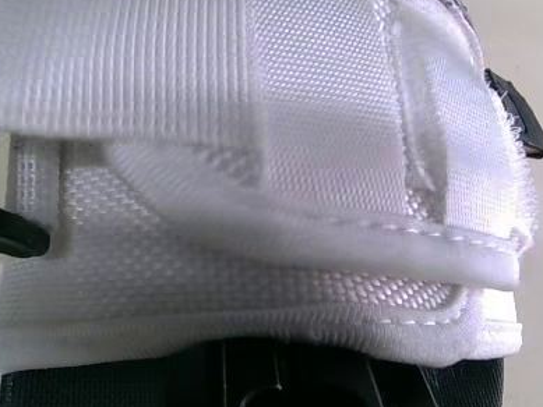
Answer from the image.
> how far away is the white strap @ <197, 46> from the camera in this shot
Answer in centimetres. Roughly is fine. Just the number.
7
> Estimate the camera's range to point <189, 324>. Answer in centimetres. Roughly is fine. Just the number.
7
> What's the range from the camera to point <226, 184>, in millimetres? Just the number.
63
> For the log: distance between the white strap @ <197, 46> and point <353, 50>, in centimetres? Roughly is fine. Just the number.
2
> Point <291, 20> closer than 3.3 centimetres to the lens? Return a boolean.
False
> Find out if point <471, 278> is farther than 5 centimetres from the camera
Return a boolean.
True
